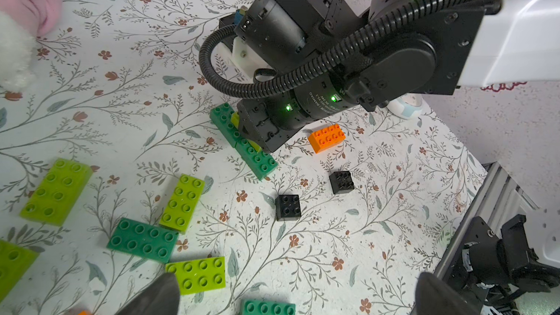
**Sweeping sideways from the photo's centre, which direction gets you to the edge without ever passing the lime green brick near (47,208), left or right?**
right

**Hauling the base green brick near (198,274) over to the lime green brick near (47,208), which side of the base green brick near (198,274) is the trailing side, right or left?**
right

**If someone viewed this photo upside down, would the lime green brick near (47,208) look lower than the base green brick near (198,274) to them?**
yes

